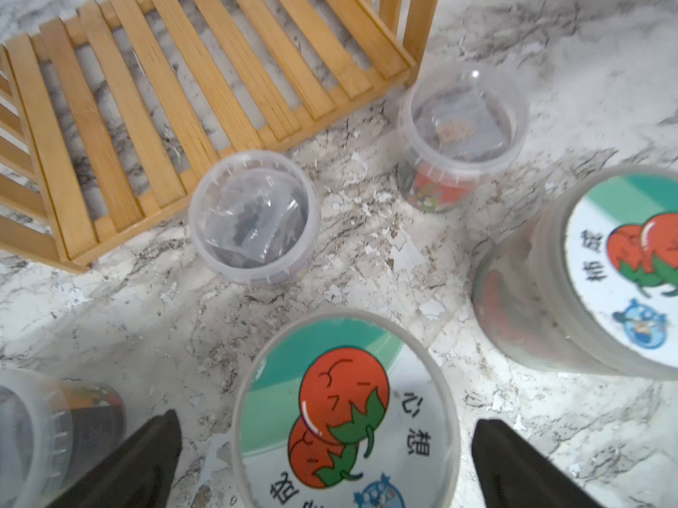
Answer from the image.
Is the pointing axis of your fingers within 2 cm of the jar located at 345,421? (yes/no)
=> Yes
